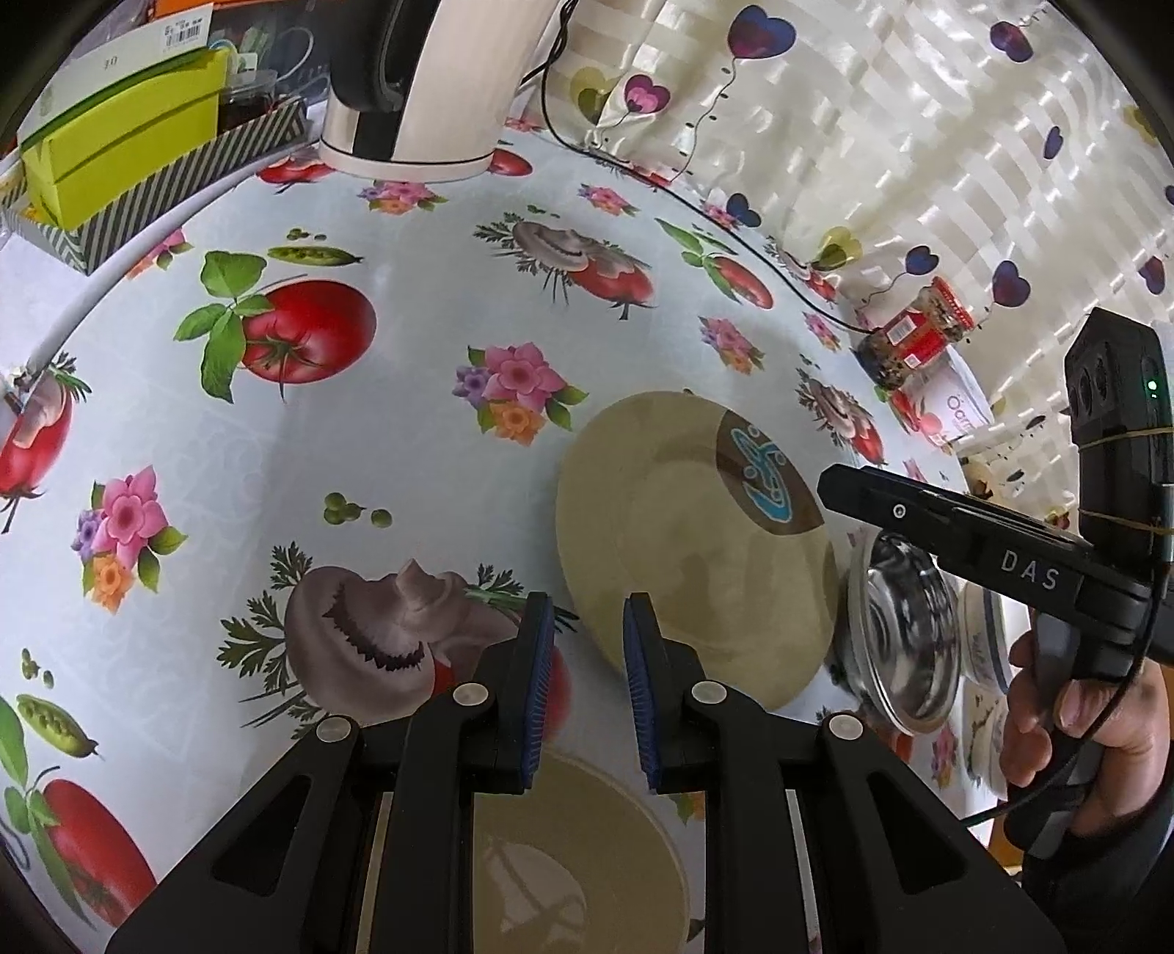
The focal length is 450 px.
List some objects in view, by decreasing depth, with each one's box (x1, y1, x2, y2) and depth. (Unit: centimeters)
- metal bowl: [836, 528, 961, 735]; 22.9 cm
- beige plate: [556, 392, 838, 710]; 19.8 cm

